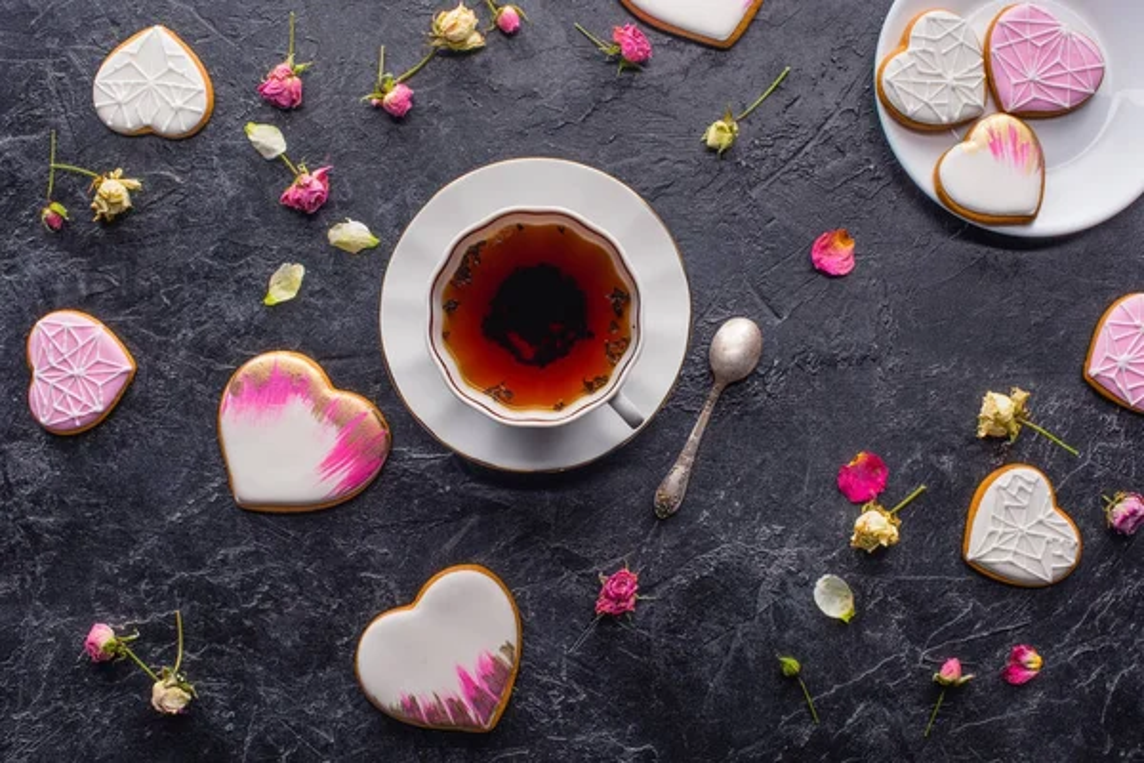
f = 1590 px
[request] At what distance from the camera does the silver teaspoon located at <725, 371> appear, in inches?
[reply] 30.2
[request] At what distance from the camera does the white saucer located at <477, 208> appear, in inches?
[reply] 29.6
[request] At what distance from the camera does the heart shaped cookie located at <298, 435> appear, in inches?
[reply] 30.4
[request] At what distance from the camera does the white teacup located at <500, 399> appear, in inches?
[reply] 29.3
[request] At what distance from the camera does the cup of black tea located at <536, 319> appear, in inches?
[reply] 29.9
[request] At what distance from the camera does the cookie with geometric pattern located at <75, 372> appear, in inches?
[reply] 30.6
